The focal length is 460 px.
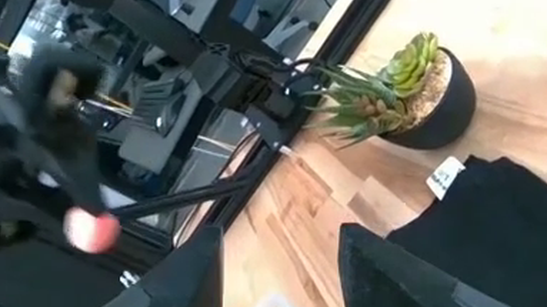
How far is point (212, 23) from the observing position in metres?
1.16

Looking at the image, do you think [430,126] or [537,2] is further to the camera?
[537,2]

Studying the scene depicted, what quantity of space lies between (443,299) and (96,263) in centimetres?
73.8

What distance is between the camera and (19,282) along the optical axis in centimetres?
268.0

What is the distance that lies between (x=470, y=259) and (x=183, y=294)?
0.34 meters

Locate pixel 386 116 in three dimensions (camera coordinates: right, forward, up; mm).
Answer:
(103, 436, 34)

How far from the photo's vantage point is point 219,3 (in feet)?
3.83

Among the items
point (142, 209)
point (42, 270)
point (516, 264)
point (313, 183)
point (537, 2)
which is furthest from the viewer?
point (42, 270)

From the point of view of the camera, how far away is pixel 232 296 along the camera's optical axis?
0.65 m

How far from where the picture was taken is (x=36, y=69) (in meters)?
0.30

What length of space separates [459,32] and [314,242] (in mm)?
291

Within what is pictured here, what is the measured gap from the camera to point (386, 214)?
0.48 m

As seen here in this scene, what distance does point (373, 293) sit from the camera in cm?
8.4

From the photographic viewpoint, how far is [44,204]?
0.32m

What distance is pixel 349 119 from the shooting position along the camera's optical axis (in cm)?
45.5

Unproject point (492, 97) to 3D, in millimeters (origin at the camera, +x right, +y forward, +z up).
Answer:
(205, 450, 52)

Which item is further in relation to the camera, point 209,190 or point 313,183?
point 209,190

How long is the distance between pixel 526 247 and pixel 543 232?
0.64 inches

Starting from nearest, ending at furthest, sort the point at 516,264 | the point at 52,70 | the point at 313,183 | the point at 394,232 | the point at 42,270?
the point at 52,70 < the point at 516,264 < the point at 394,232 < the point at 313,183 < the point at 42,270

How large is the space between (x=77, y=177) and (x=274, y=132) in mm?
456

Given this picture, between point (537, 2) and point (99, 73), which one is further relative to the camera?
point (537, 2)

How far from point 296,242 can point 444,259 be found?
0.789ft

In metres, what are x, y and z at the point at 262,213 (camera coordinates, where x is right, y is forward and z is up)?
(-0.018, 0.699, -0.091)
